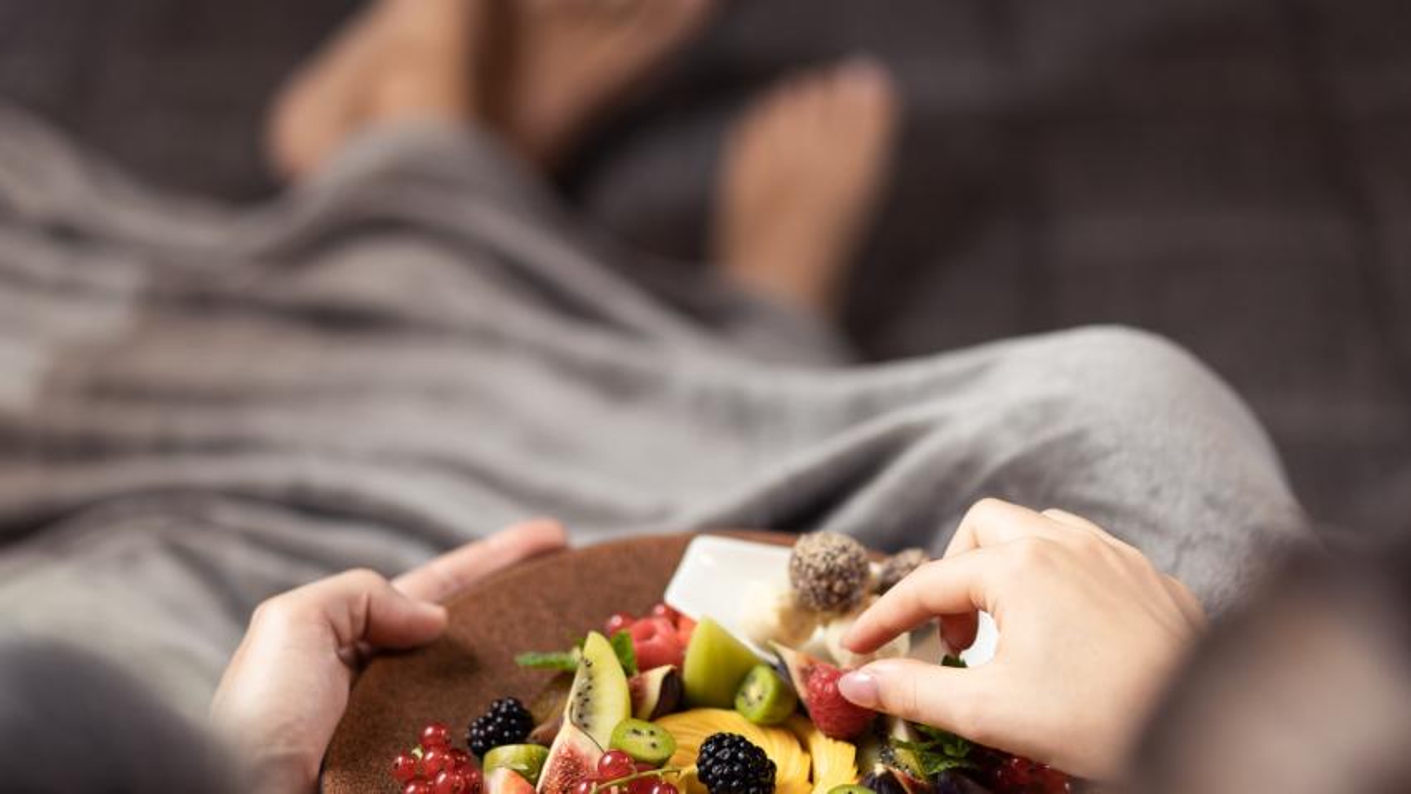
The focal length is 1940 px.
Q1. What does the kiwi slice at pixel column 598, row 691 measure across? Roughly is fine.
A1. Approximately 2 centimeters

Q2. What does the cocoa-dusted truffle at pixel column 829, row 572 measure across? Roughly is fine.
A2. Approximately 3 centimeters

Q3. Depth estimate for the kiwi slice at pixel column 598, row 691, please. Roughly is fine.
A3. Approximately 71 centimeters

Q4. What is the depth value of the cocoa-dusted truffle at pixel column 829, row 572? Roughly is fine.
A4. Approximately 73 centimeters

